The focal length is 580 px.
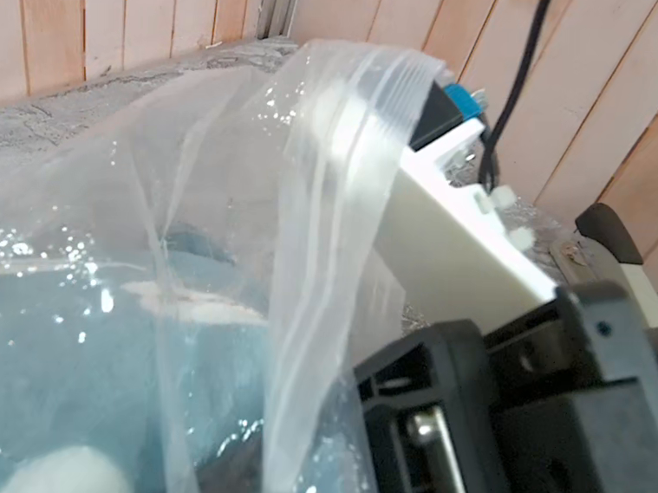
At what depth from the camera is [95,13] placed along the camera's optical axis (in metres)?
0.539

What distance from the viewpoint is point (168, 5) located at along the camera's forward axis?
1.976ft

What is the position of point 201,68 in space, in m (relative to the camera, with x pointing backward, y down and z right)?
(-0.624, -0.186, -0.145)

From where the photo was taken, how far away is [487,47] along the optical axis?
60.9 cm

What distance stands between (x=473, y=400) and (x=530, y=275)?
0.032 m

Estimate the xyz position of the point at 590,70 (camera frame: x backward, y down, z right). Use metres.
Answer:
(-0.562, -0.157, 0.241)

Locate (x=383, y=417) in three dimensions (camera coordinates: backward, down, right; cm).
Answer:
(-13.5, 3.5, 1.1)

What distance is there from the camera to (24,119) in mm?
476

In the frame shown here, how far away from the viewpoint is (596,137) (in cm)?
58.2

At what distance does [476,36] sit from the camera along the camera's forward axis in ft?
2.004

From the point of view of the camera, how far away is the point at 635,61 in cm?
53.8

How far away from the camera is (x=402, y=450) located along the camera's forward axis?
0.433ft

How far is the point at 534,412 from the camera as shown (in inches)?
4.80
